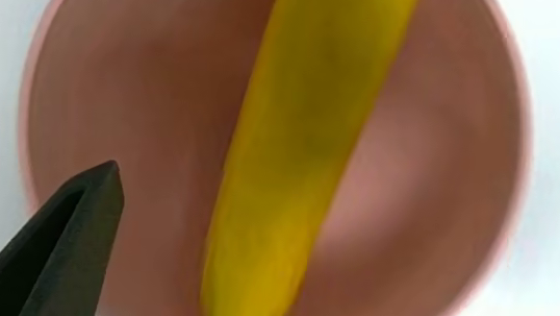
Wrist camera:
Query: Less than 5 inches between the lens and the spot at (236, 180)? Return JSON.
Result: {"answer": false}
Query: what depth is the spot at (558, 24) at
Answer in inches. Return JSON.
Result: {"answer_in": 10.9}
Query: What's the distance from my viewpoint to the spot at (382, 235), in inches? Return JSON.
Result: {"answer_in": 10.3}
